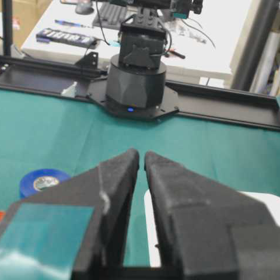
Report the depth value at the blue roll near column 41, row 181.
21.7 in
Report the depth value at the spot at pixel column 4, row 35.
39.0 in
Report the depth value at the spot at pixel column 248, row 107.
38.6 in
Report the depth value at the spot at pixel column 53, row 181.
21.9 in
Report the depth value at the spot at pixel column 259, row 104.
40.1 in
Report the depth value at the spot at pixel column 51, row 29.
60.4 in
